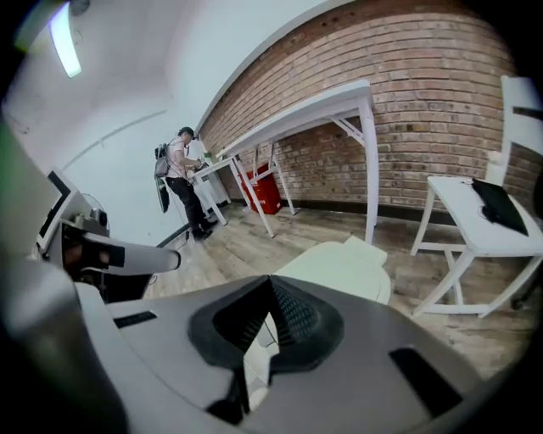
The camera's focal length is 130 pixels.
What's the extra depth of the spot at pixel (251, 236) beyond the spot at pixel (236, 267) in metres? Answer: Approx. 0.284 metres
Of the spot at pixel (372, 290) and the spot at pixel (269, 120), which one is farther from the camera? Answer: The spot at pixel (269, 120)
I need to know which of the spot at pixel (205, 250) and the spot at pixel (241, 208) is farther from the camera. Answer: The spot at pixel (241, 208)
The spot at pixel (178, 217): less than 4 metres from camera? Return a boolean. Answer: True
